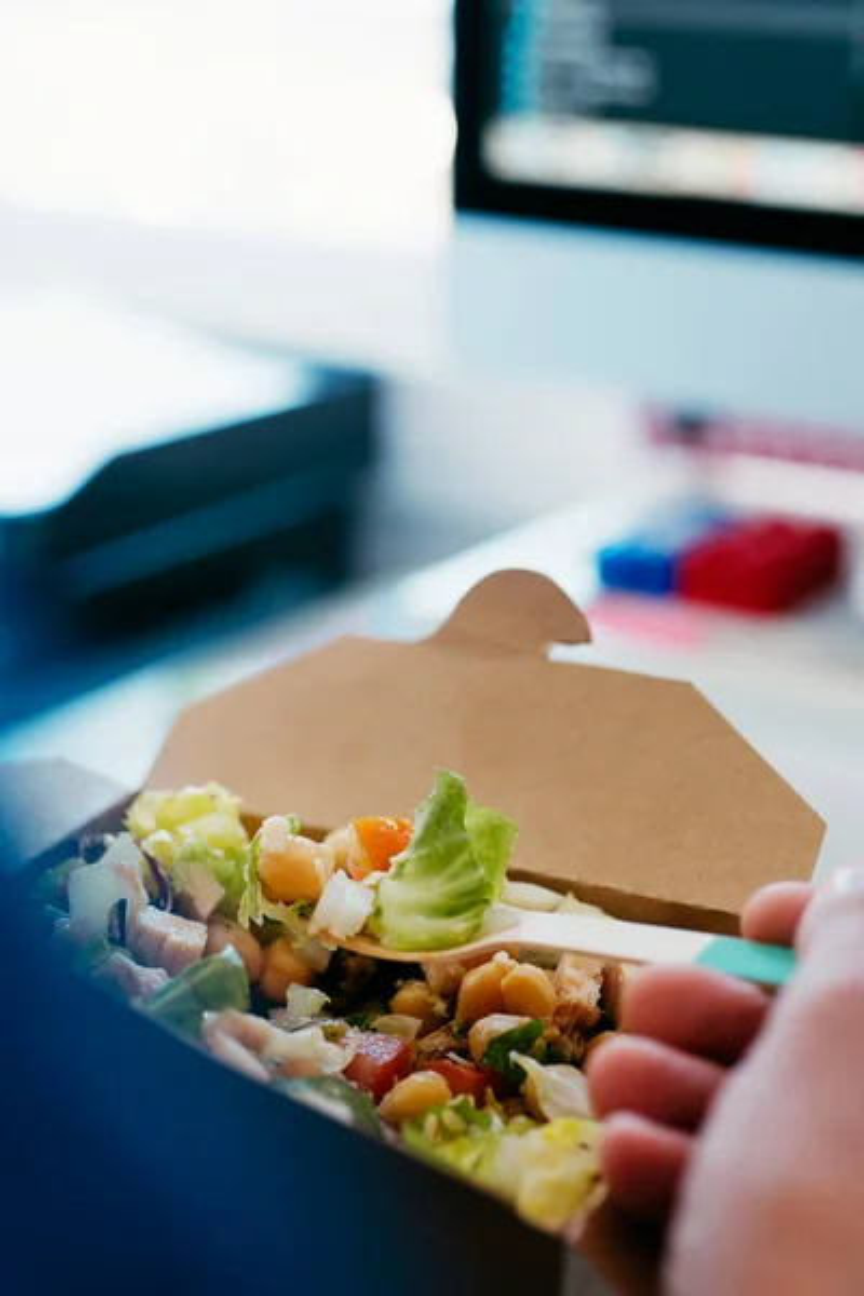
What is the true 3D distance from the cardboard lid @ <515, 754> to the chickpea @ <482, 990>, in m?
0.062
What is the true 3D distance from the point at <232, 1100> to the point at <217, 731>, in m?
0.194
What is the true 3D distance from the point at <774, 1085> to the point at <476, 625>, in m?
0.210
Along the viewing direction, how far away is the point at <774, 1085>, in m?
0.390
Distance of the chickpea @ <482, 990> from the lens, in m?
0.533
